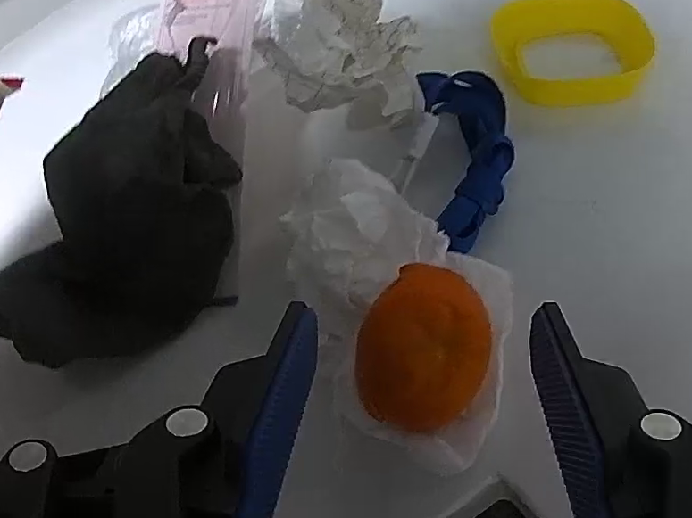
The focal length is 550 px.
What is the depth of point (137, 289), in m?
0.176
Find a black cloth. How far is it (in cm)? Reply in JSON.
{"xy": [137, 183], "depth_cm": 16.9}
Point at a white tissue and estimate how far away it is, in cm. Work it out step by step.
Location: (351, 223)
Endpoints: (334, 396), (448, 249)
Span in pixels = √((448 − 334)² + (396 − 249)²) = 186 px
Physical span ≈ 5.9 cm
Distance = focal length × physical span ÷ span in pixels = 550 × 5.9 ÷ 186 = 17.4 cm
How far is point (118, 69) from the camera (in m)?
0.250
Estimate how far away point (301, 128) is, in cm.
24.8
